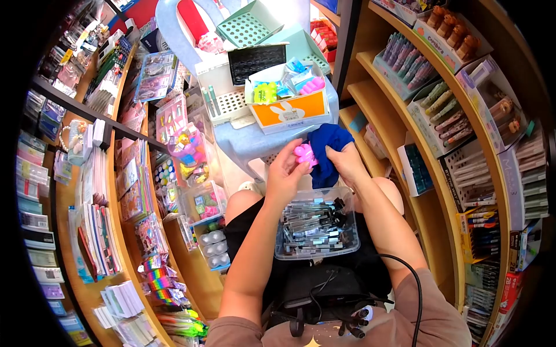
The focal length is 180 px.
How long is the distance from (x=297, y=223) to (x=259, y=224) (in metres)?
0.144

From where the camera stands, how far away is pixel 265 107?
1.138ft

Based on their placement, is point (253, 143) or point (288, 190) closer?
point (288, 190)

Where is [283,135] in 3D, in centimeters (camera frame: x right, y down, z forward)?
(-1.4, -9.9, 45.3)

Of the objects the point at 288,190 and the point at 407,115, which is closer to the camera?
the point at 288,190

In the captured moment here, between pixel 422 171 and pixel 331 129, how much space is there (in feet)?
1.378

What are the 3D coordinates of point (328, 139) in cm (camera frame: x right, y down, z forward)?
(7.6, -6.6, 32.9)

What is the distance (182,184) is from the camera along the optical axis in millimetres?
807

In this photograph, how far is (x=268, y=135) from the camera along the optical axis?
45.6 cm

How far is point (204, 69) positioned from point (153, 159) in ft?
2.596

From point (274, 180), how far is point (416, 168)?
18.74 inches

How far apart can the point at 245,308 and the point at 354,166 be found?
1.070ft

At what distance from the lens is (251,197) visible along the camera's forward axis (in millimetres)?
396

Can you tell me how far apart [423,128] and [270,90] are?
38.8cm

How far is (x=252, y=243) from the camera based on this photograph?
1.004ft

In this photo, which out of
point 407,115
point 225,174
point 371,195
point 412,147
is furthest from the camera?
point 225,174

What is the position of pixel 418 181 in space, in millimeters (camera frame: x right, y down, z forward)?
(431, 23, 476)

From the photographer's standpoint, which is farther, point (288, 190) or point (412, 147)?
point (412, 147)

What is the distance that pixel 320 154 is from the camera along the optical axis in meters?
0.330

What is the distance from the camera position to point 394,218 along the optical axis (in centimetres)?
27.5

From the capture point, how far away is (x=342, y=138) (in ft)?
1.056

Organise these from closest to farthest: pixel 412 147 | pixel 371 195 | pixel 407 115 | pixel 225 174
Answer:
pixel 371 195
pixel 407 115
pixel 412 147
pixel 225 174

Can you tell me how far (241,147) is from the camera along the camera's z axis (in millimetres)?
460
